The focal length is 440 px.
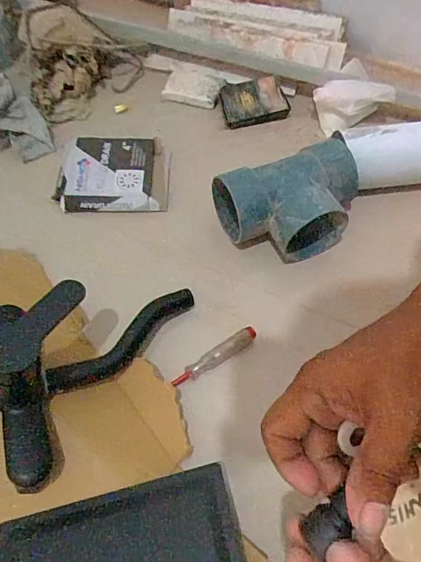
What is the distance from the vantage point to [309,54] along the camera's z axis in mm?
690

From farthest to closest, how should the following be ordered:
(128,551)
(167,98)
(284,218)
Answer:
(167,98) → (284,218) → (128,551)

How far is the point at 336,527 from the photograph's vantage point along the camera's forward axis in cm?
23.7

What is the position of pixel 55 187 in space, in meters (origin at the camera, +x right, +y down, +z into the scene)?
(-0.198, -0.120, 0.563)

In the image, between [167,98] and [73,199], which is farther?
[167,98]

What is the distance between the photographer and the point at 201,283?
515 mm

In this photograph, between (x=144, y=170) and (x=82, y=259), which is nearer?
(x=82, y=259)

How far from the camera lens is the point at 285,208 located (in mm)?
480

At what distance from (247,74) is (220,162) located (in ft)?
0.527

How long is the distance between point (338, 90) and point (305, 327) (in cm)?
35.1

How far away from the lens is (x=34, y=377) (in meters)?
0.389

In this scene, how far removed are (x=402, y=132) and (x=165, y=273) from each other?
33.4cm

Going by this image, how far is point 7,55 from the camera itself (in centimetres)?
66.5

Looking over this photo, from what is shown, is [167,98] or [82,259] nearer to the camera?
[82,259]

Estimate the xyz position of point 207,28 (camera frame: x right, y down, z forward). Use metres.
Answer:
(-0.005, -0.400, 0.701)

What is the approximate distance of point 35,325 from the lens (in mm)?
388

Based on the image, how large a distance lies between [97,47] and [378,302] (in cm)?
53.2

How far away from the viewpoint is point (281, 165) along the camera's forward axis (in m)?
0.503

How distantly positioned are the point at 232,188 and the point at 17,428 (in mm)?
310

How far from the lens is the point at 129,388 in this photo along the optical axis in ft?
1.423

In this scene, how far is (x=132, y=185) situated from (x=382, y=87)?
1.219 ft

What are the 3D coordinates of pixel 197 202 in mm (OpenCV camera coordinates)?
(-17, -103, 577)

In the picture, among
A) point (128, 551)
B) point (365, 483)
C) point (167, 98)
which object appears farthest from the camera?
point (167, 98)
